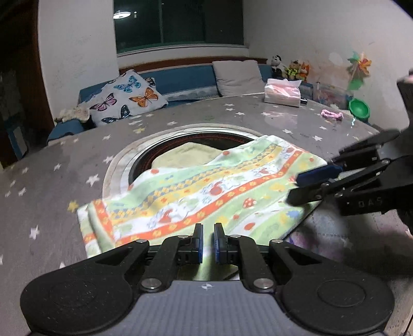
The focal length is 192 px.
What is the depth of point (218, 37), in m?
2.35
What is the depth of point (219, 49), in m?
2.33
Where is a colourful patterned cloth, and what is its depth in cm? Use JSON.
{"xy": [201, 191], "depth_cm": 21.3}
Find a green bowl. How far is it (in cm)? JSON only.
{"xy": [358, 109], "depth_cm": 140.2}
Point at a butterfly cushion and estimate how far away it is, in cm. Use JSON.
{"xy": [124, 97], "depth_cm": 130.6}
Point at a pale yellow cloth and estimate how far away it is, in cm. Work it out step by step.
Location: (186, 155)
Edge pixels: (154, 159), (219, 149)
Size in pixels = sqrt((219 - 154)^2 + (159 - 149)^2) = 66 px
Physical size: about 10.3 cm
Depth = focal length * physical size / size in pixels = 192 * 10.3 / 66 = 30.0 cm
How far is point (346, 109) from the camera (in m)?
1.47
